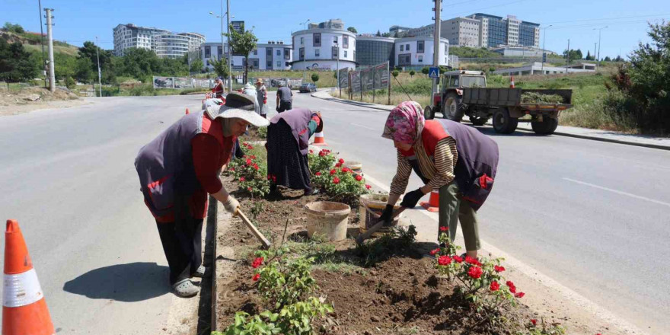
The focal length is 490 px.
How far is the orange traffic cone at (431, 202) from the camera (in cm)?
658.2
